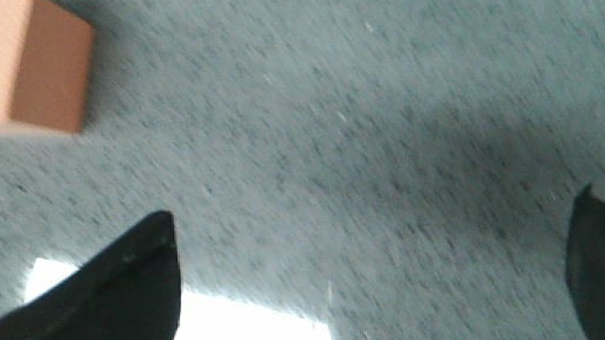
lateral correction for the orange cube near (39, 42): left
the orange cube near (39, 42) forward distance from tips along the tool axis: 6.1 in
